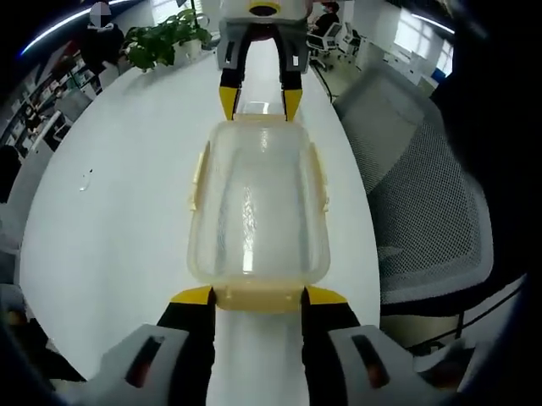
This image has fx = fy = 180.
So is the spot at pixel [163, 233] further from the camera than 15 cm, would you say?
Yes.
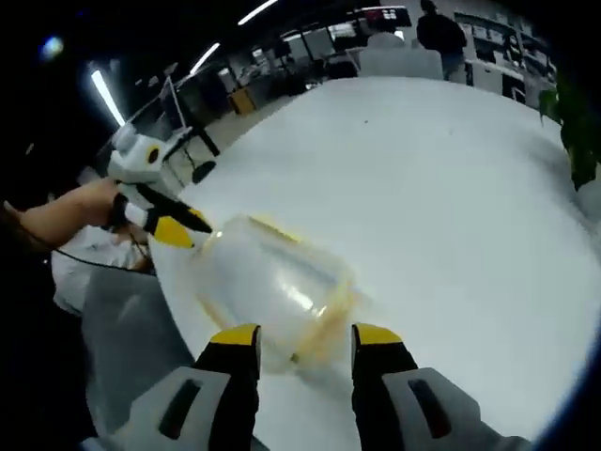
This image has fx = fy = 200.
So is the spot at pixel [381, 258] further from the camera than 10 cm, would you say?
Yes.
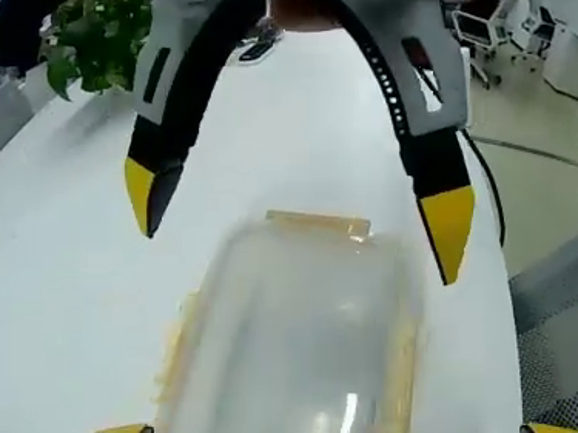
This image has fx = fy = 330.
So is the spot at pixel [194, 281] further from the camera than 20 cm, would you say?
Yes.
